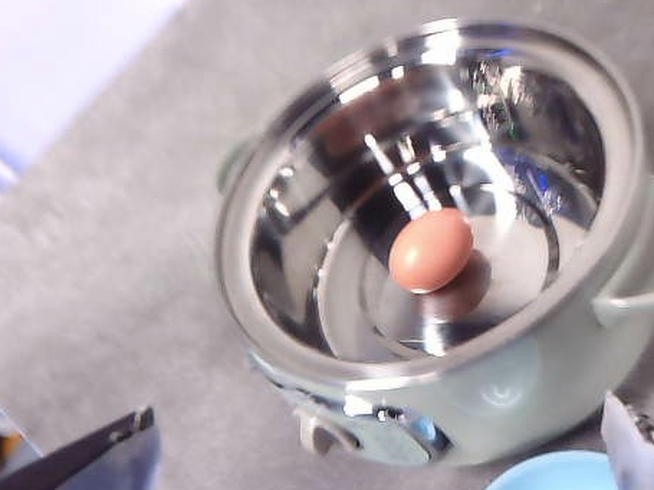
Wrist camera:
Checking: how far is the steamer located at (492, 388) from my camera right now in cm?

I'd estimate 29.0 centimeters.

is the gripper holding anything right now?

no, nothing

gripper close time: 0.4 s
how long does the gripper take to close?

0.4 s

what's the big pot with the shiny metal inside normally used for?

cooking food

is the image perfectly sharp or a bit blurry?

a bit blurry

